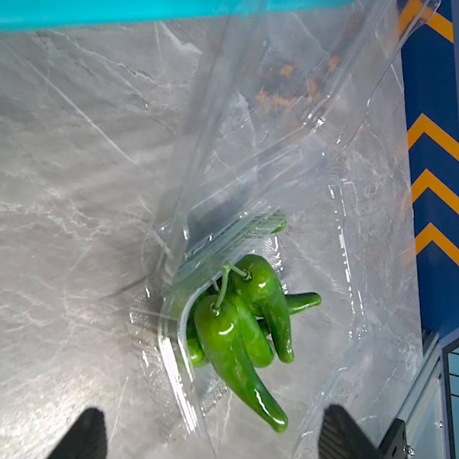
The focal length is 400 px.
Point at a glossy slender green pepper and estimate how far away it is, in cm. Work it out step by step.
Location: (223, 324)
Endpoints: (210, 294), (275, 430)
Span in the image = √((275 − 210)² + (430 − 294)²) = 151 px
Physical span ≈ 9.1 cm
Distance from the camera = focal length × physical span ÷ span in the image = 400 × 9.1 ÷ 151 = 24.1 cm
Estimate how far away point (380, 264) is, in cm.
48.0
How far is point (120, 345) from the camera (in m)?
0.207
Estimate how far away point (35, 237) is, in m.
0.176
